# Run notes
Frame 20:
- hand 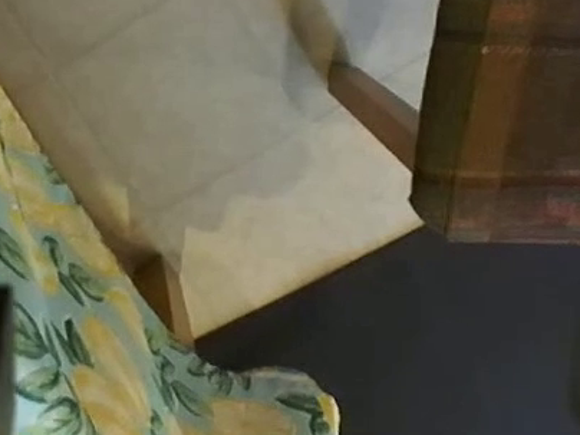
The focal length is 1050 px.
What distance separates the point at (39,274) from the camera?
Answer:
0.64 m
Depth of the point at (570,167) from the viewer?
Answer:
0.94 m
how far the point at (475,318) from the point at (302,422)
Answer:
0.66 m
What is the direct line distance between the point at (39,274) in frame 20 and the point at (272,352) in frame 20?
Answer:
0.88 m
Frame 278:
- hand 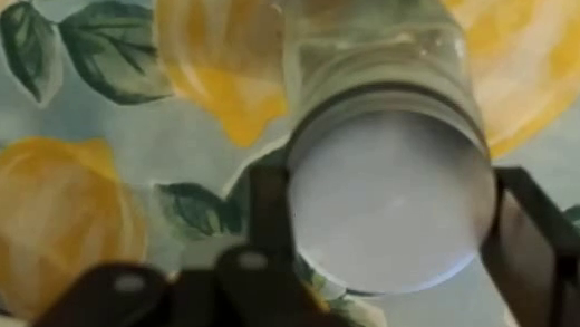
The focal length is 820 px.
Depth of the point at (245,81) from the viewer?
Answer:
0.27 m
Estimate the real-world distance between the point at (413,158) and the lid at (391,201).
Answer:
0.01 m
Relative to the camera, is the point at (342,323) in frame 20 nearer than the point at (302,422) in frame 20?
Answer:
no
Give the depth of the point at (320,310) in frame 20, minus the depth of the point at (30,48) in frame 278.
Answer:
1.23 m
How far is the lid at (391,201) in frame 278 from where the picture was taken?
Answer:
0.16 m
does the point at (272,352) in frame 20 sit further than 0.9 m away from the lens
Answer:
yes
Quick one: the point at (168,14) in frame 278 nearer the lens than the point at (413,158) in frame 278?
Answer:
no
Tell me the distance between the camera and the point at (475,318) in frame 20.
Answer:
1.54 m
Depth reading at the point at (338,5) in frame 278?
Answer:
0.23 m
